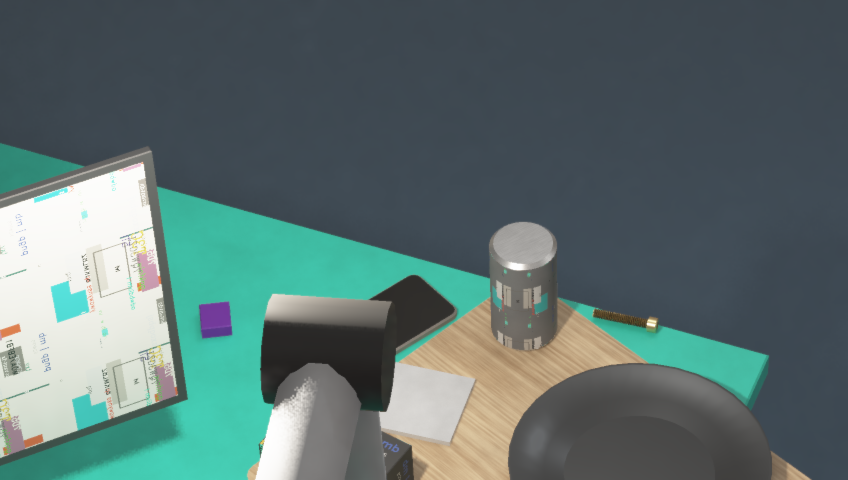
By my estimate, the can at (x=523, y=285) is 2.63 metres from the camera.
By my estimate, the bolt at (x=628, y=320) is 2.71 metres from the camera.
By my estimate, the block at (x=215, y=319) is 2.72 metres from the camera.
By my estimate, the tile at (x=426, y=404) is 2.65 metres from the camera.
By my estimate, the spot at pixel (x=449, y=385) is 2.66 metres from the camera.
